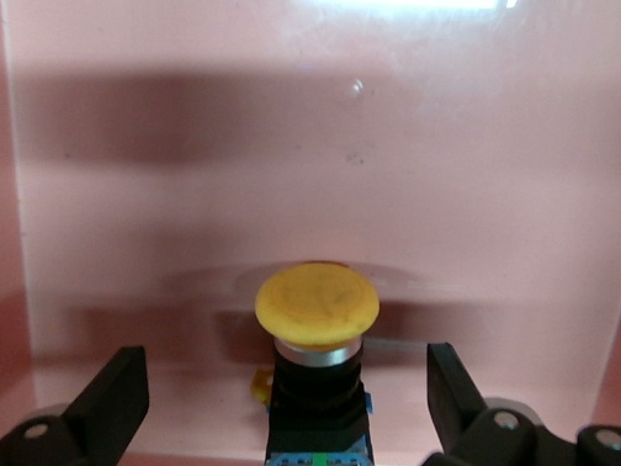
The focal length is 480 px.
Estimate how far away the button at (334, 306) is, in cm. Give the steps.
Real span ≈ 3.7 cm
Endpoints: (255, 306), (378, 306)
Span in pixels = 378 - 255 = 123 px
Depth = focal length * real span / span in pixels = 480 * 3.7 / 123 = 14.4 cm
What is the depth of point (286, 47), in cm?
14.7
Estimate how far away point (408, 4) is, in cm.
14.3
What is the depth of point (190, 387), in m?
0.181
